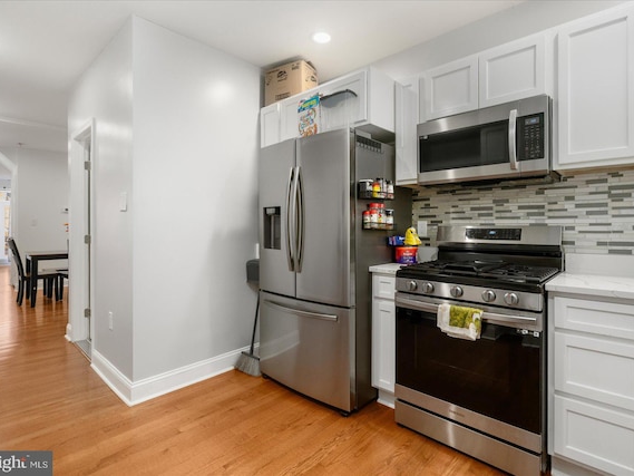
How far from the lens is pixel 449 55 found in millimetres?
2621

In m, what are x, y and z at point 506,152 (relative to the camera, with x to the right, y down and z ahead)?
(1.08, -0.49, 1.97)

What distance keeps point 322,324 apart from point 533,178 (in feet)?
5.29

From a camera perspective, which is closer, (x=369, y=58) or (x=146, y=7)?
(x=146, y=7)

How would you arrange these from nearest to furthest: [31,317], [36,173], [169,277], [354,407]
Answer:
[354,407]
[169,277]
[31,317]
[36,173]

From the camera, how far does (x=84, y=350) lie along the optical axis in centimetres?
345

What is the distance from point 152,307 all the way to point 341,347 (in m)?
1.38

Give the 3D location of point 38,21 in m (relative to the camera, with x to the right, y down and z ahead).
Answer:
(-1.97, -1.54, 2.61)

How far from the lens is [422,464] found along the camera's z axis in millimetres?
1758

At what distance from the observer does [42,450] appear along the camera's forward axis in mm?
1952

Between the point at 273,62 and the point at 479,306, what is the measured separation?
2.66 metres

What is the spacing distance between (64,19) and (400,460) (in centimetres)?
353

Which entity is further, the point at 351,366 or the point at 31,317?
the point at 31,317

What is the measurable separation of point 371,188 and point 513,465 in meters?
1.63

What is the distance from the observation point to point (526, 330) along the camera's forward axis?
159 cm

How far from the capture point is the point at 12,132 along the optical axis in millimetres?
5609

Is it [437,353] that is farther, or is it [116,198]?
[116,198]

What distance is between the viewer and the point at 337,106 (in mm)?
2595

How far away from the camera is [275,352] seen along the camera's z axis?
2.69m

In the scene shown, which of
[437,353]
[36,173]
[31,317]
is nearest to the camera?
[437,353]

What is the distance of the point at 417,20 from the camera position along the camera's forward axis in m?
2.48

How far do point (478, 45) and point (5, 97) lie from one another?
5.03 m

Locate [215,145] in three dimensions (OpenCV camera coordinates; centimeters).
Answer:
(-82, -76, 293)
